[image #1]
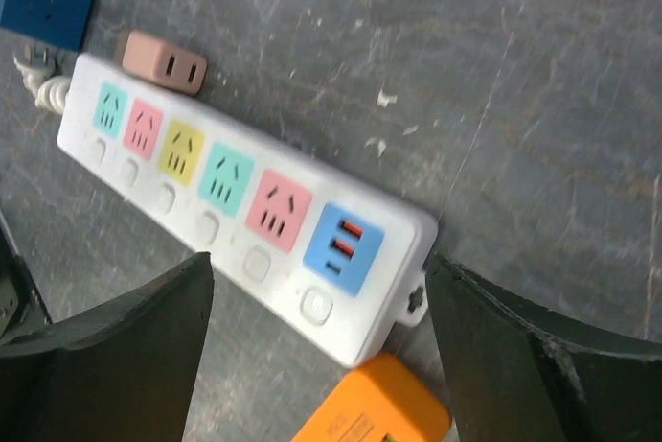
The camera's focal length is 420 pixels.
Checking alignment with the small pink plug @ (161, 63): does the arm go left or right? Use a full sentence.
The small pink plug @ (161, 63) is positioned to the gripper's left.

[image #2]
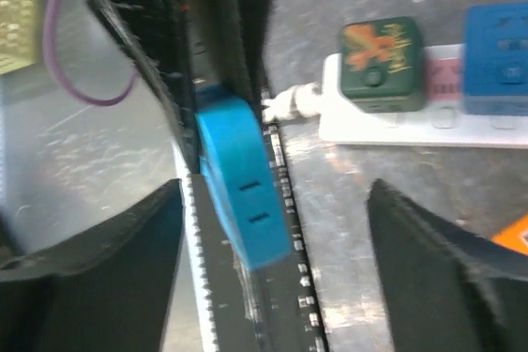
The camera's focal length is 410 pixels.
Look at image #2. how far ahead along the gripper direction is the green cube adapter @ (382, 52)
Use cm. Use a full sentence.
The along-axis distance from the fingertips to the green cube adapter @ (382, 52) works out to 14.3 centimetres.

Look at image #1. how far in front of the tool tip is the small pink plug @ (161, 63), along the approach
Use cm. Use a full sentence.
Counting only the direction the gripper points, the small pink plug @ (161, 63) is ahead of the jaw tips by 15.1 centimetres.

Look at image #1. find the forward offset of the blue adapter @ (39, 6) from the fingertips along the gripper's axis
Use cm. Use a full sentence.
Measured along the approach axis, the fingertips are short of the blue adapter @ (39, 6) by 26.0 centimetres.

